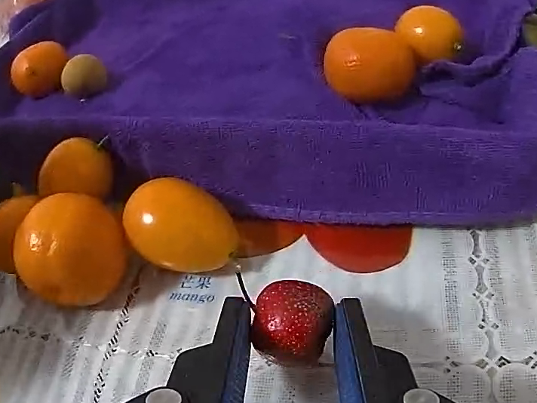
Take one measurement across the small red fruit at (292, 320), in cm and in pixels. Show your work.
True span ≈ 2.2 cm
Edge pixels: (291, 364), (293, 280)
Span in the image = √((293 - 291)² + (364 - 280)²) = 84 px
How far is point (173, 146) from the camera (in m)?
0.17
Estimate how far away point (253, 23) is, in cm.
28.5
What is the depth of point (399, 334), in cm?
13.5
